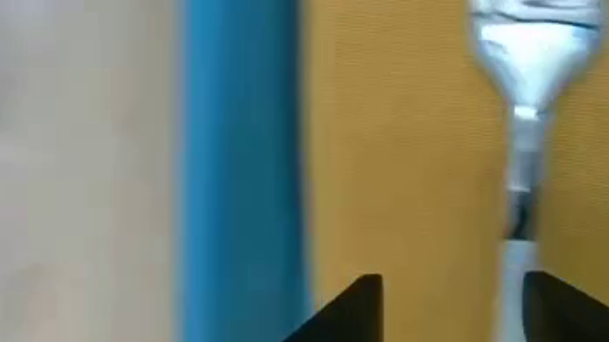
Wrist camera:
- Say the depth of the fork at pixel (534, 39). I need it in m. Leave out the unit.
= 0.106
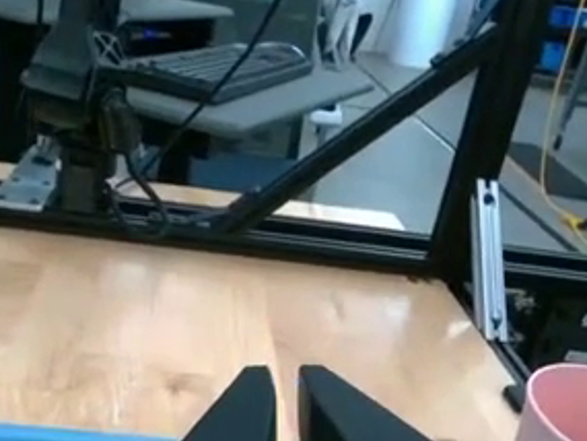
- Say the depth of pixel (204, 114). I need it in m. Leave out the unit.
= 0.895
